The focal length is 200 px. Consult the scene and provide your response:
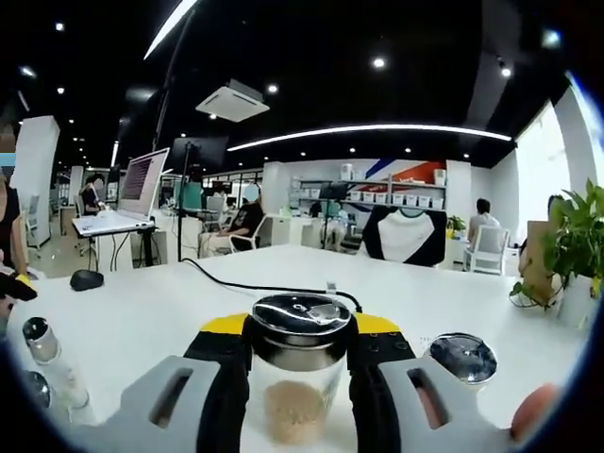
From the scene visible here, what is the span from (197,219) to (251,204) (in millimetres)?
677

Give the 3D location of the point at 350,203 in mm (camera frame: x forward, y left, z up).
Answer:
(4875, -1260, 583)

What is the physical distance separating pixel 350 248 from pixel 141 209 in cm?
379.3

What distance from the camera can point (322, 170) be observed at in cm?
521.1

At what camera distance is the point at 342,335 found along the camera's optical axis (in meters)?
0.083

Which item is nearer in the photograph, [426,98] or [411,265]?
[411,265]

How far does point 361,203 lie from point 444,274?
13.980 feet

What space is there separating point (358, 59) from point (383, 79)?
21.32 inches

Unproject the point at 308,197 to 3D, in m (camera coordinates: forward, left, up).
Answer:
(5.229, -0.205, 0.763)

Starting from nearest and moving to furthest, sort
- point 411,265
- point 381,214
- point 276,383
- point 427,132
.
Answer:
point 276,383 < point 411,265 < point 381,214 < point 427,132

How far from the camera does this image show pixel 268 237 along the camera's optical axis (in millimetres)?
3392

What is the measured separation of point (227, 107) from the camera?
2.593 m

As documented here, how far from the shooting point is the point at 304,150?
5306mm

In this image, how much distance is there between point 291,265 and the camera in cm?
66.4

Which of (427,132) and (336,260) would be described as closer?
(336,260)

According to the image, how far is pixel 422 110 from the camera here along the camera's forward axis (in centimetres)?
258.7

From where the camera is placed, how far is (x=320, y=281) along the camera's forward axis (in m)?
0.530
